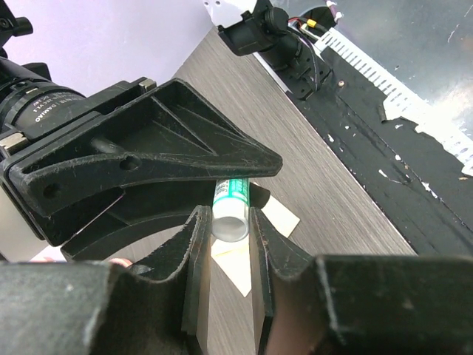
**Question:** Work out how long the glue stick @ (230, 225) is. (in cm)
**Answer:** 3.2

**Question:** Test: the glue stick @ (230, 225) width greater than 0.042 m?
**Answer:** nope

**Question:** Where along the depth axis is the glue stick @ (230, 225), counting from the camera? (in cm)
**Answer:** 13.7

